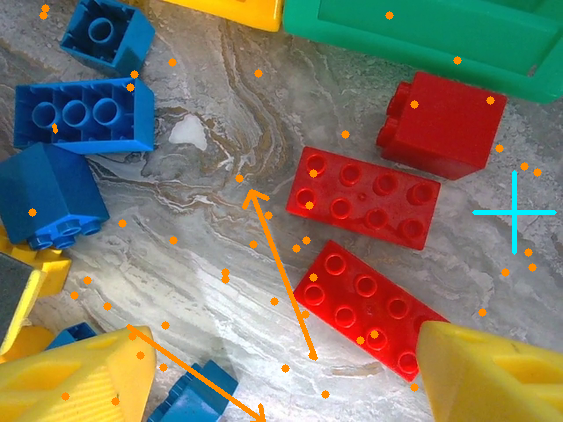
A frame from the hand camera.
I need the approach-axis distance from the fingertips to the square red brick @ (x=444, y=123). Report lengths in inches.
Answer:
3in in the pointing direction.
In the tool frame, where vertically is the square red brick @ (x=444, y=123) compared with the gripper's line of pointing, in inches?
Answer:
Move 2in up.
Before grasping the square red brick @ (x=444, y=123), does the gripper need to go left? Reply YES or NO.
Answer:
NO
